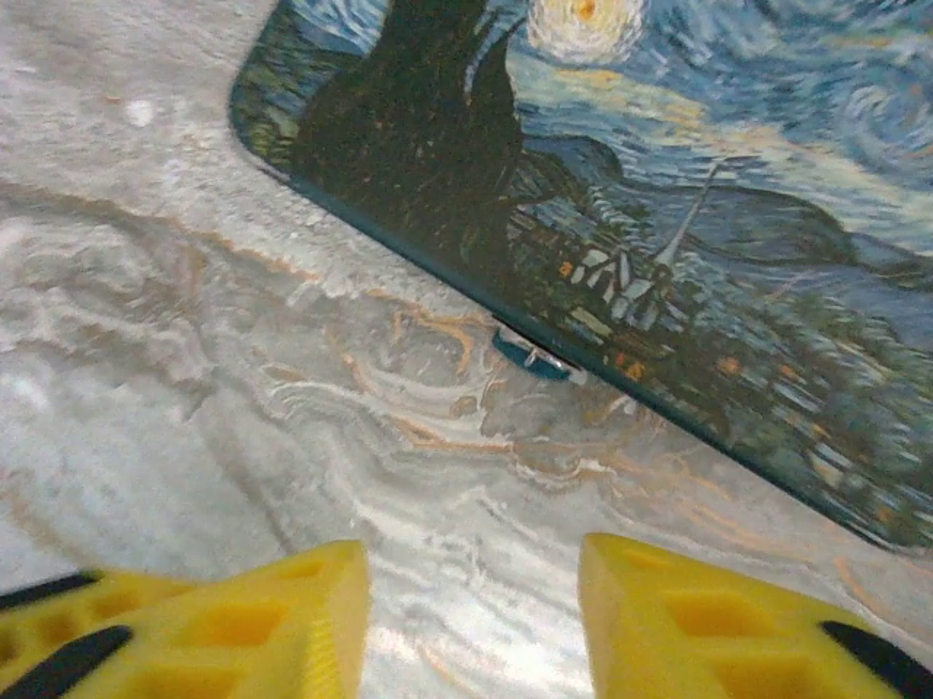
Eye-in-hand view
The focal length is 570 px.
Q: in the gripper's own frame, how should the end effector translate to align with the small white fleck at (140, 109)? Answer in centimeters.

13 cm to the left and 6 cm up.

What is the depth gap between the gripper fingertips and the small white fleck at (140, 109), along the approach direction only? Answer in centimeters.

Approx. 16 cm.

